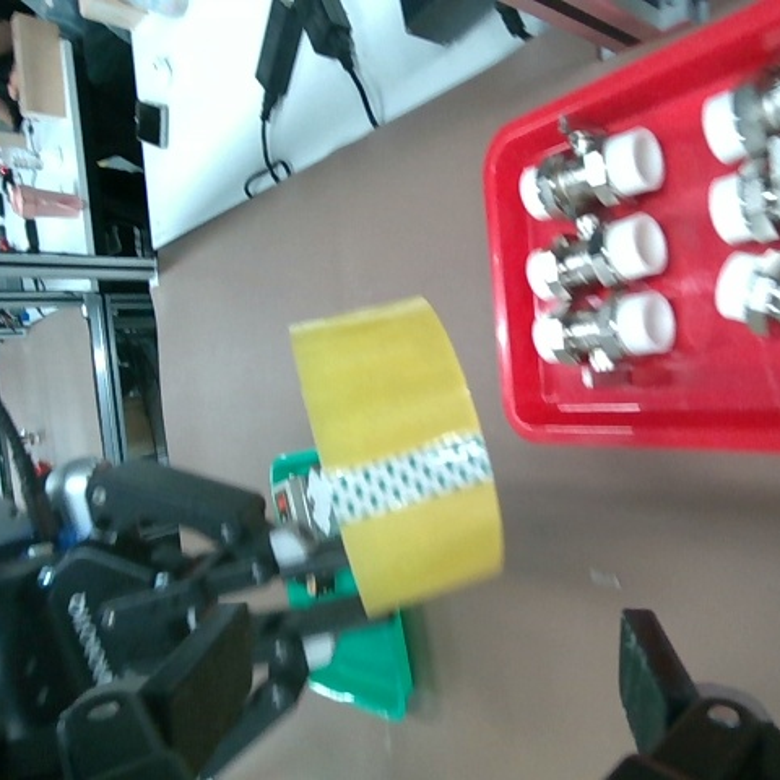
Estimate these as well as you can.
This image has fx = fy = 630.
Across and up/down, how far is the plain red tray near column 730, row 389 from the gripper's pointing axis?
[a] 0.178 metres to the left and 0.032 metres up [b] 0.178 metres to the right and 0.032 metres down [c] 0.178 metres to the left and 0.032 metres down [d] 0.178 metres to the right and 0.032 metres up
[d] 0.178 metres to the right and 0.032 metres up

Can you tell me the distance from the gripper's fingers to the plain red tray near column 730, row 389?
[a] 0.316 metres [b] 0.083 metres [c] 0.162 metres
[a] 0.316 metres

